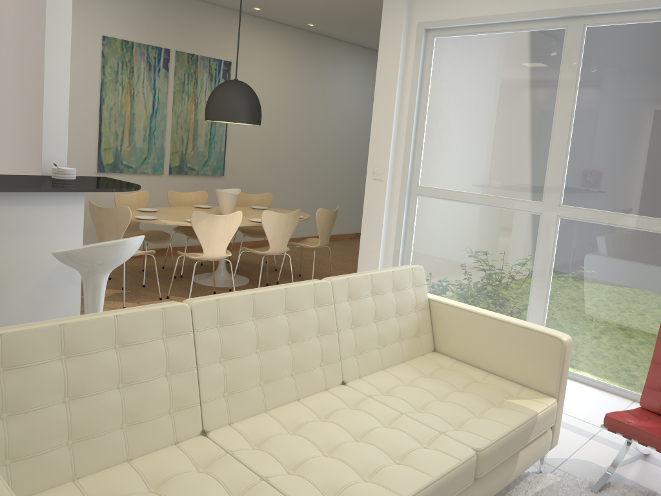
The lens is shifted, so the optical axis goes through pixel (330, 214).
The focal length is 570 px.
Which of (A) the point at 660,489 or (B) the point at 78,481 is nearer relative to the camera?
(B) the point at 78,481

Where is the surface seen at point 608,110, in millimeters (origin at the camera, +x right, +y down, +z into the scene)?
(1966, -732, 4043)

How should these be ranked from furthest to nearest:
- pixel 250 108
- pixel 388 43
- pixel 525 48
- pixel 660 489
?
pixel 250 108, pixel 388 43, pixel 525 48, pixel 660 489

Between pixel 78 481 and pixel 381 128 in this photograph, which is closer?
pixel 78 481

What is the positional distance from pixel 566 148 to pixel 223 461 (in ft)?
11.1

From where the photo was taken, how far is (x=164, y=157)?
23.1 feet

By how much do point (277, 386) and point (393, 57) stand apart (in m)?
3.53

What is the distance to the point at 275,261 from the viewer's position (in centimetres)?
749

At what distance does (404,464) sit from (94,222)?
3.88m

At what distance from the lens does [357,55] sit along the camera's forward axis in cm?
923

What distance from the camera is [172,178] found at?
23.5ft

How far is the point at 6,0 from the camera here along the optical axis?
13.2 ft

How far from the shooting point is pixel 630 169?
395cm

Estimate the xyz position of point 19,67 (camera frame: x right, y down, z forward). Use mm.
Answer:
(-2110, -996, 3879)

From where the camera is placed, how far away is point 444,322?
10.6 ft

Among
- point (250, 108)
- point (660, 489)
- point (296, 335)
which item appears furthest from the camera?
point (250, 108)

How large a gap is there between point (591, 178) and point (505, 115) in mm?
848

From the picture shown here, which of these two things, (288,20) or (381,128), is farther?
(288,20)

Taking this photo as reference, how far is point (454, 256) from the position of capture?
4.93m

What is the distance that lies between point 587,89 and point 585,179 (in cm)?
65

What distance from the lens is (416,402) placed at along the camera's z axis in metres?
2.62

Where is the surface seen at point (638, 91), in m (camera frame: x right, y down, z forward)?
(2.10, -0.84, 3.91)

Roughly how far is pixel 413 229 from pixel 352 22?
361 centimetres
